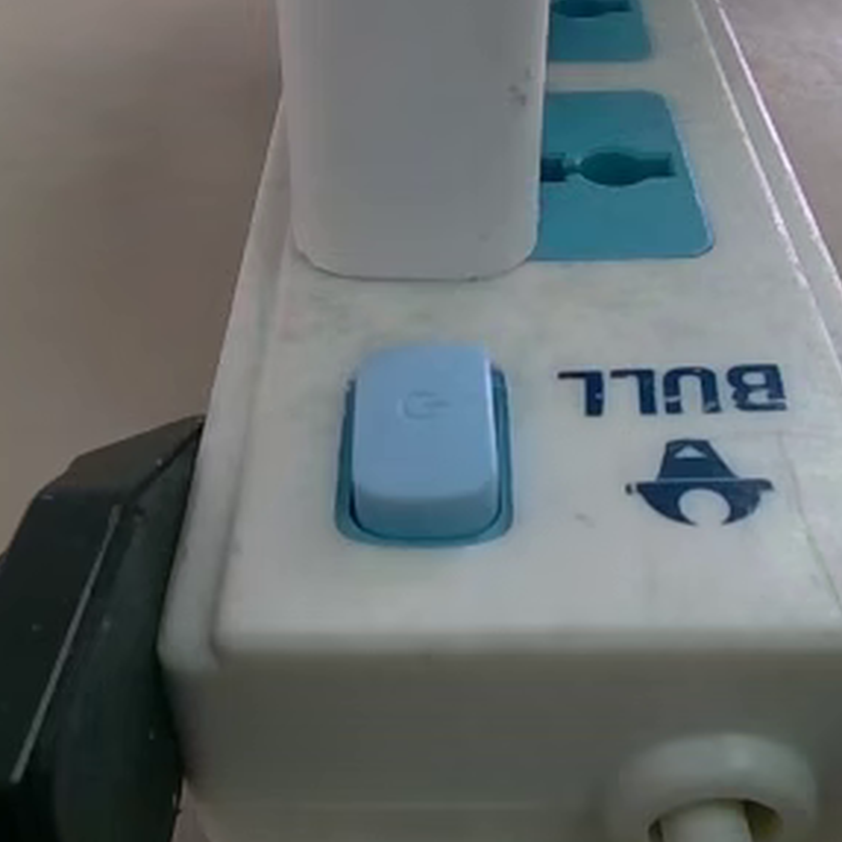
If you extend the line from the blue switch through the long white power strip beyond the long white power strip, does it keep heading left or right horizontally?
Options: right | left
right
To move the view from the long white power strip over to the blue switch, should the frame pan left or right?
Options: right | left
left
